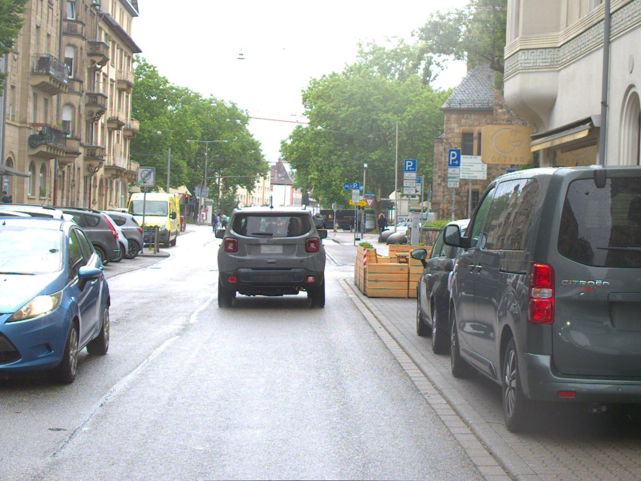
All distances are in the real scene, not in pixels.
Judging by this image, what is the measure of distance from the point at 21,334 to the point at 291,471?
4043 millimetres

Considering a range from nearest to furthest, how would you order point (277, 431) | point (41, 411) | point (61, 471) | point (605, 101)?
point (61, 471), point (277, 431), point (41, 411), point (605, 101)

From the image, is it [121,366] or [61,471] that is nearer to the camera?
[61,471]

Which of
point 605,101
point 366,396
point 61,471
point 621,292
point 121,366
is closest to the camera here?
point 61,471

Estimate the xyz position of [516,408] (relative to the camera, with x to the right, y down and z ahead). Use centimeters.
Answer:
(141, 120, 991)

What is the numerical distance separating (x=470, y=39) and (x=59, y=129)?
34842 millimetres

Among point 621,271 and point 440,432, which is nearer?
point 621,271

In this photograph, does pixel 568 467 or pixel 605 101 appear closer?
pixel 568 467

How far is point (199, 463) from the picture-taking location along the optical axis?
8418 millimetres

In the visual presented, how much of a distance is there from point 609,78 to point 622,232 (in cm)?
1706

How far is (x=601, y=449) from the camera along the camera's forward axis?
9.04 meters

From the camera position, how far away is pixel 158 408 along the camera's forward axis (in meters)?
10.7

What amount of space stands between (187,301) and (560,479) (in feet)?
54.2

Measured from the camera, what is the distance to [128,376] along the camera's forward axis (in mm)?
12899

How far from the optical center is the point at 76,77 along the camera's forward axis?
254 feet

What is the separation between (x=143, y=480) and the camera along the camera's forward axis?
7829 millimetres

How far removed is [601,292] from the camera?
8.99 meters

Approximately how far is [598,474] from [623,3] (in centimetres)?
1730

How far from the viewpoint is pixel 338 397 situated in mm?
11460

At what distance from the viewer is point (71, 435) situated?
30.6ft

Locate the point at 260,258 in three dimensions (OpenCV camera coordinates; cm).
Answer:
(-95, 28, 2185)

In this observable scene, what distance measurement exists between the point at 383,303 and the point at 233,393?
12619 mm

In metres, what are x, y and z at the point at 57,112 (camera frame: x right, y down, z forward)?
(-14.97, -7.21, 77.85)
